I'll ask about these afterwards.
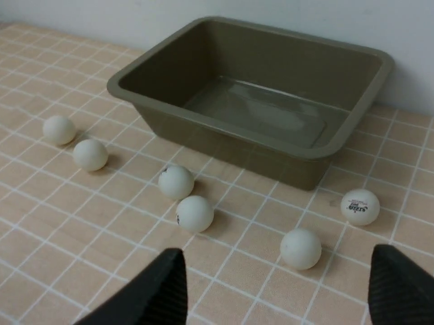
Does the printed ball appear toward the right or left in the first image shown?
right

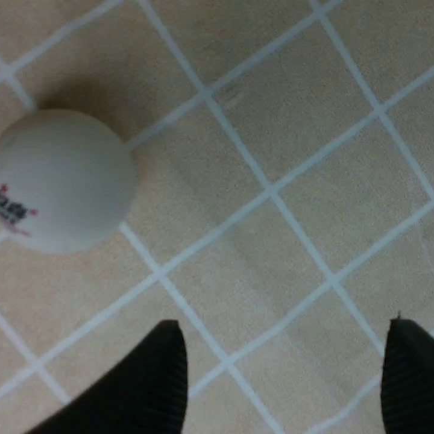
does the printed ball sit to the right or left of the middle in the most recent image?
left

